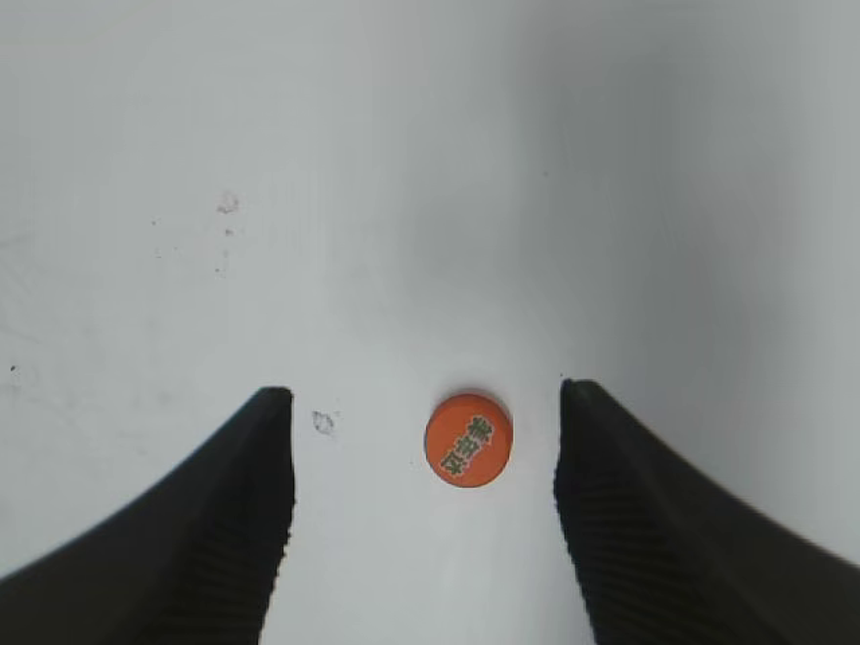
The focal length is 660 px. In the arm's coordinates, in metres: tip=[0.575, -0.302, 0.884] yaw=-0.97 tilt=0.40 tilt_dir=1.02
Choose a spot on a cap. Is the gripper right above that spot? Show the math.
Cap: at (466, 438)
Where the gripper would land: (471, 353)
Error right in the picture ~ 0.000 m
Error up in the picture ~ -0.027 m
Picture right, in the arm's axes = (cos(yaw), sin(yaw)) = (cos(-0.97), sin(-0.97)) = (0.565, -0.825)
Picture up, in the arm's axes = (-sin(yaw), cos(yaw)) = (0.825, 0.565)
Move = error right * picture right + error up * picture up = 0.000 * (0.565, -0.825) + (-0.027) * (0.825, 0.565) = (-0.022, -0.015) m
New position = tip + move = (0.575, -0.302) + (-0.022, -0.015) = (0.553, -0.317) m
Distance to move = sqrt((-0.022)**2 + (-0.015)**2) = 0.027 m
Lined up (within 0.02 m)? 0.027 >= 0.02, so no
